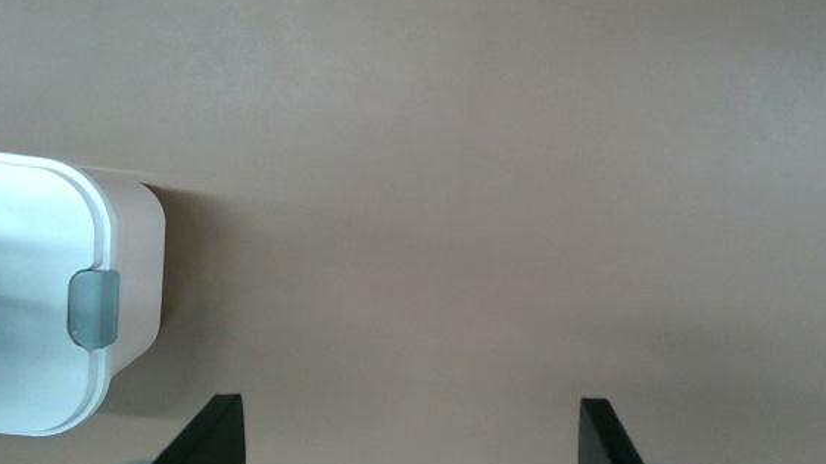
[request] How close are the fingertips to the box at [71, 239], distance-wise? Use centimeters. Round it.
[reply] 43
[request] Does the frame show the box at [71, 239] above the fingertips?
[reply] yes
